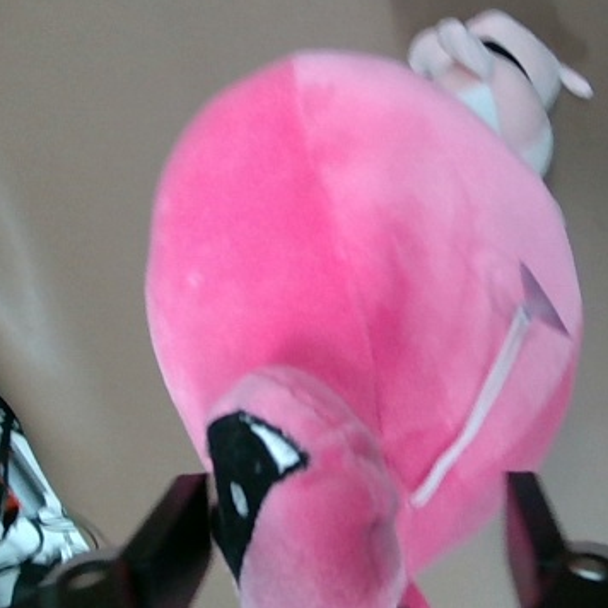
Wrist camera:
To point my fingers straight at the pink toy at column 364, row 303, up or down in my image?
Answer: up
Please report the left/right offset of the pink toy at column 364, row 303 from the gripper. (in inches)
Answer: 0.1 inches right
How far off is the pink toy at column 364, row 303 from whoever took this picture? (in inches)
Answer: 5.7 inches
